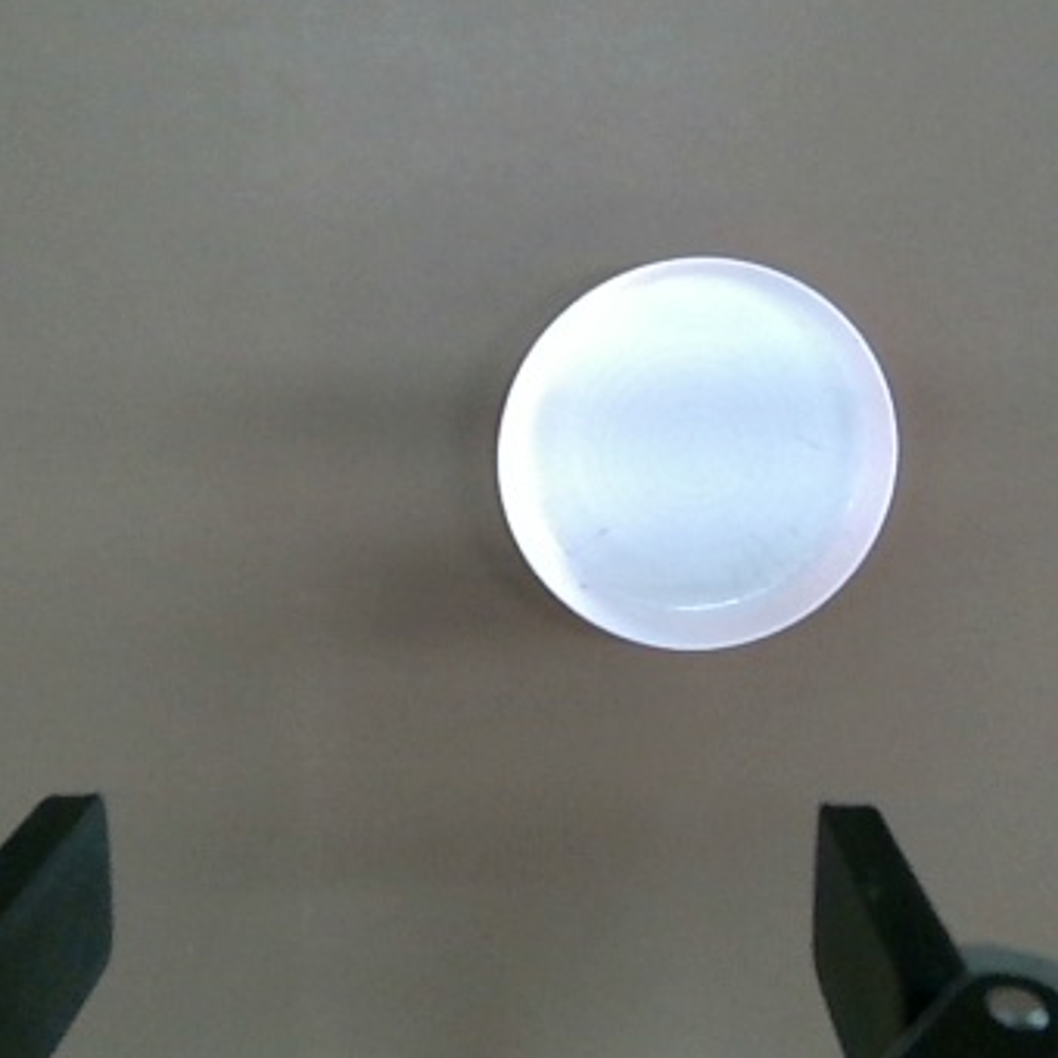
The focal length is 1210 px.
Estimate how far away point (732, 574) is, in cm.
57.1
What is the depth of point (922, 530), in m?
0.576
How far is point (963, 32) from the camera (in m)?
0.543
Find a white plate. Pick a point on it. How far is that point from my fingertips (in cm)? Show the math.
Where the fingertips would meet: at (473, 833), depth ≈ 16.4 cm
White plate: at (701, 421), depth ≈ 56.1 cm
Forward = object depth - fingertip depth = 56.1 - 16.4 = 39.7 cm
Right of the fingertips ≈ 8.0 cm
Down from the fingertips ≈ -4.7 cm
Total distance = √(forward² + right² + down²) = √(39.7² + 8.0² + (-4.7)²) = 40.8 cm
